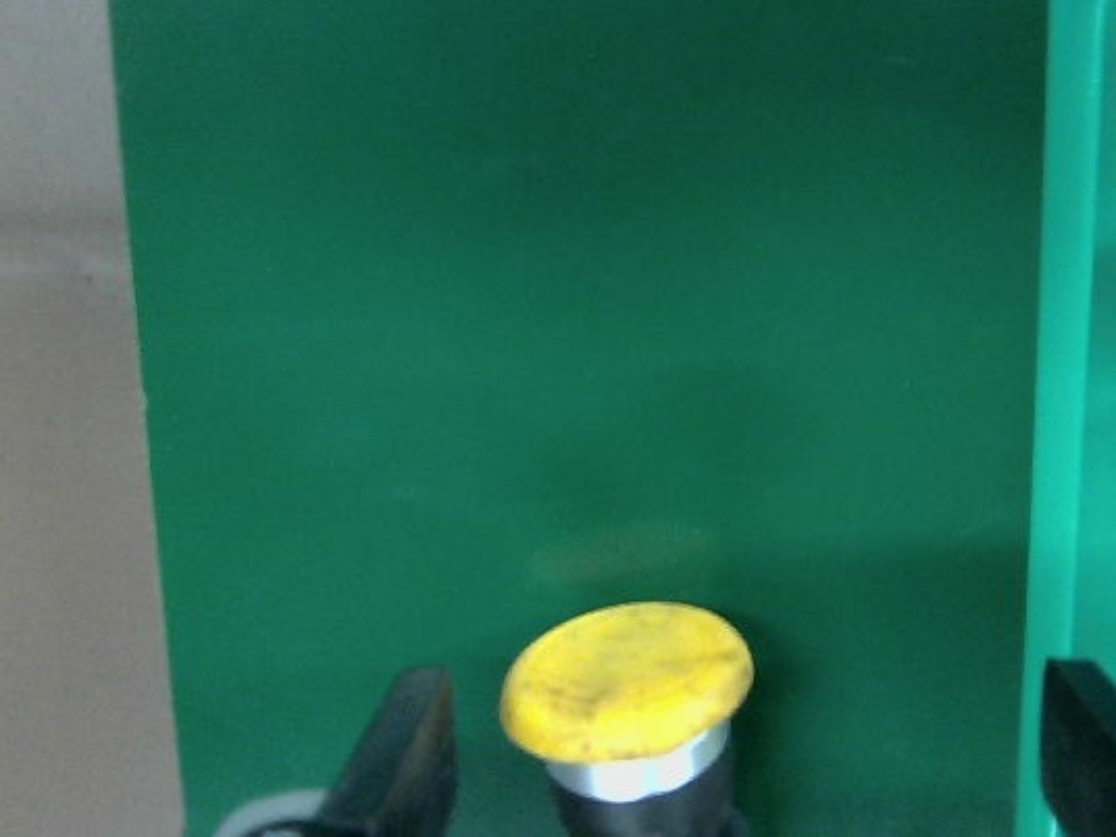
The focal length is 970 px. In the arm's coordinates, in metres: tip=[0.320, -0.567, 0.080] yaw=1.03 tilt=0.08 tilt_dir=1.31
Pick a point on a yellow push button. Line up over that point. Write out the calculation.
Yellow push button: at (625, 681)
Going straight down, the gripper lands at: (741, 685)
Error right in the picture ≈ -0.019 m
Error up in the picture ≈ 0.005 m
Picture right, in the arm's axes = (cos(yaw), sin(yaw)) = (cos(1.03), sin(1.03)) = (0.515, 0.857)
Picture up, in the arm's axes = (-sin(yaw), cos(yaw)) = (-0.857, 0.515)
Move = error right × picture right + error up × picture up = -0.019 × (0.515, 0.857) + 0.005 × (-0.857, 0.515) = (-0.014, -0.014) m
Target = tip + move = (0.320, -0.567) + (-0.014, -0.014) = (0.306, -0.581) m
Length of the move = √((-0.014)² + (-0.014)²) = 0.01980 m
Lined up already (within 0.02 m)? 0.01980 < 0.02, so yes
